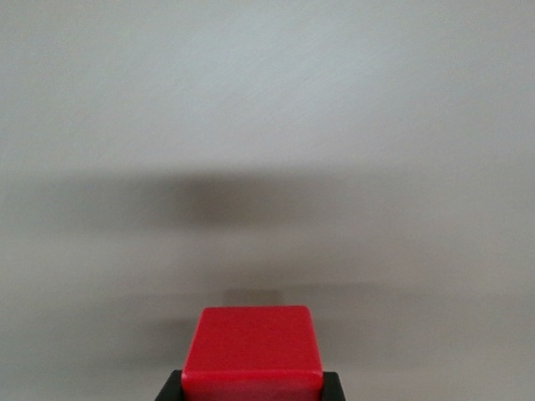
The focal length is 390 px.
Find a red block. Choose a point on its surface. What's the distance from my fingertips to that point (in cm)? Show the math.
Where the fingertips would meet: at (254, 391), depth ≈ 16.4 cm
Red block: at (251, 375), depth ≈ 13.5 cm
Forward = object depth - fingertip depth = 13.5 - 16.4 = -2.9 cm
Right of the fingertips ≈ 0.1 cm
Down from the fingertips ≈ -1.7 cm
Straight-line distance = √(forward² + right² + down²) = √((-2.9)² + 0.1² + (-1.7)²) = 3.4 cm
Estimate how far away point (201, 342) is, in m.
0.153
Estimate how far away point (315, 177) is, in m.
0.199
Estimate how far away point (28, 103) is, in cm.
17.9
